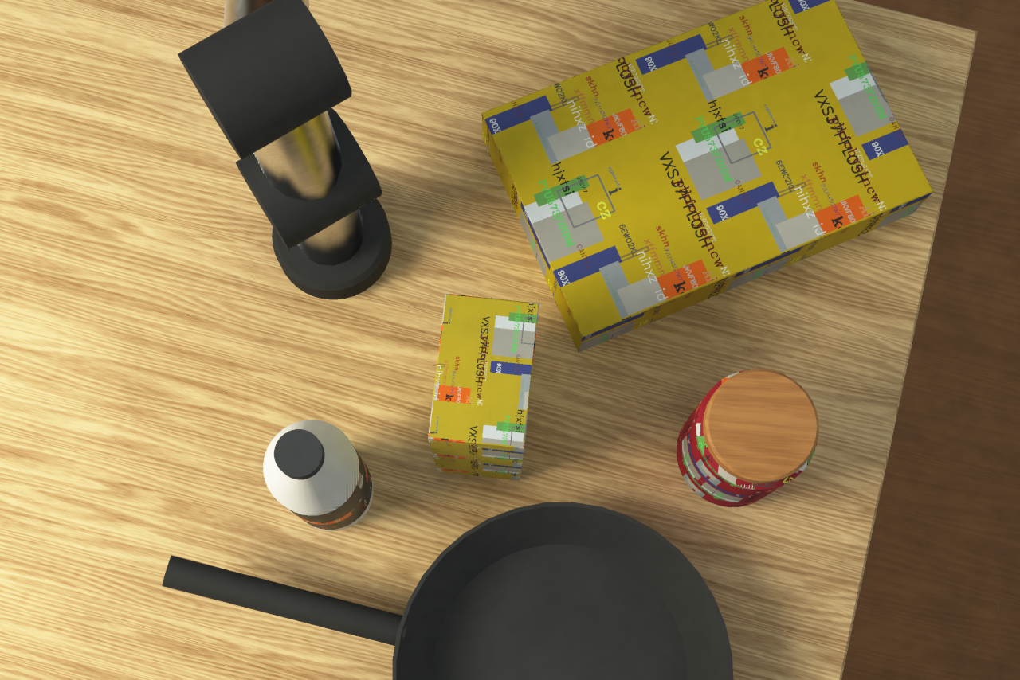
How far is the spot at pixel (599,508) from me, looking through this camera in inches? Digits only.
40.3
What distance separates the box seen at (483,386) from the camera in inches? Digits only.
36.2
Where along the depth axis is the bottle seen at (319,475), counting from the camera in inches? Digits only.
35.5
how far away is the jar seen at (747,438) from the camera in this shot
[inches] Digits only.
37.1
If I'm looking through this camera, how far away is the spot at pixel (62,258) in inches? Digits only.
43.6
